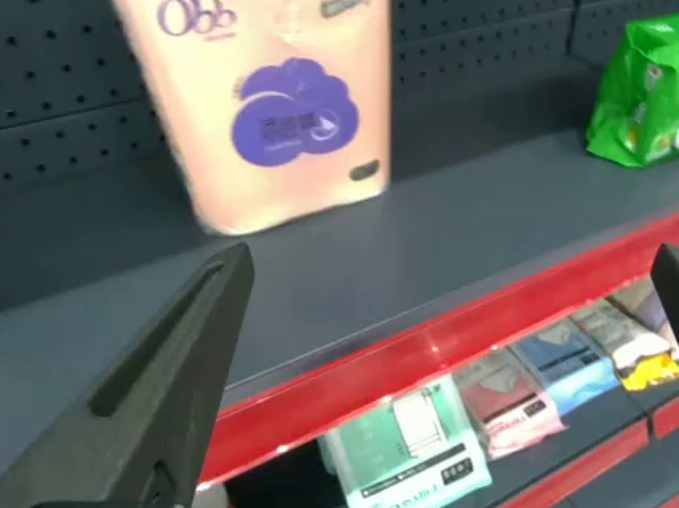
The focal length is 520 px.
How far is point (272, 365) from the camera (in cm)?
30.4
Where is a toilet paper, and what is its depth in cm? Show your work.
Position in the image: (281, 96)
Edges: (157, 110), (389, 110)
Apparent size = 389 − 157 = 232 px
Real size ≈ 15.8 cm
Distance = focal length × real size ÷ apparent size = 520 × 15.8 ÷ 232 = 35.4 cm
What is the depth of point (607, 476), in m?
1.074
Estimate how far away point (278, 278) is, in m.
0.361
